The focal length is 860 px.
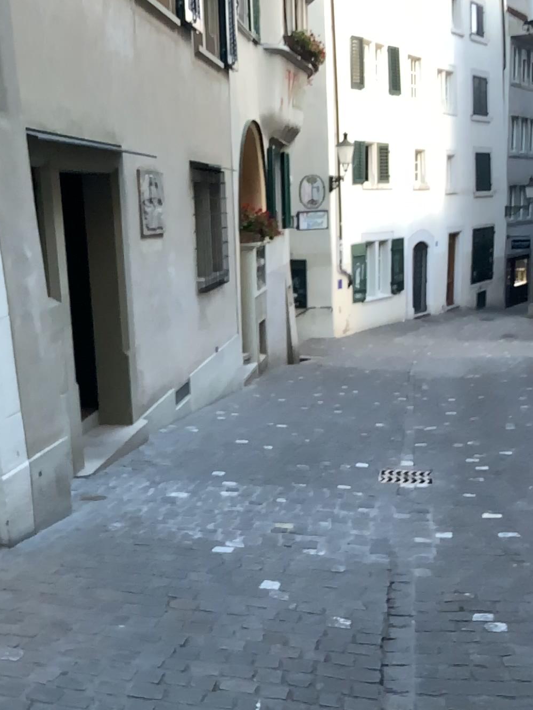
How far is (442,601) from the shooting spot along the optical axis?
3481 mm

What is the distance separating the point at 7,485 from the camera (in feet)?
13.2

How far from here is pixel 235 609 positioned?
10.9 ft

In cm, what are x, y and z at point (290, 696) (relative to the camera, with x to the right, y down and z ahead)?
(8, 105, 263)

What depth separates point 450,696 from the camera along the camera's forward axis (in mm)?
2661

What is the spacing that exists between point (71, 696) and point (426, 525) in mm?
2515

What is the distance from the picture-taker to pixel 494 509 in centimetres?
489

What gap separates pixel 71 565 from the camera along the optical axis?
12.3ft

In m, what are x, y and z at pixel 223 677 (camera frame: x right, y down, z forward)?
(-0.14, 1.03, 2.74)

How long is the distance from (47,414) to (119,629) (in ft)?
6.21

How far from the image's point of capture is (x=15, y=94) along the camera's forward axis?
4.46m

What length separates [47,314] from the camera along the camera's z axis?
486 centimetres

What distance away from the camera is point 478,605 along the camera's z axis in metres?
3.43

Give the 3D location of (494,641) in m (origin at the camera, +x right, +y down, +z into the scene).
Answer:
(0.81, 1.02, 3.08)
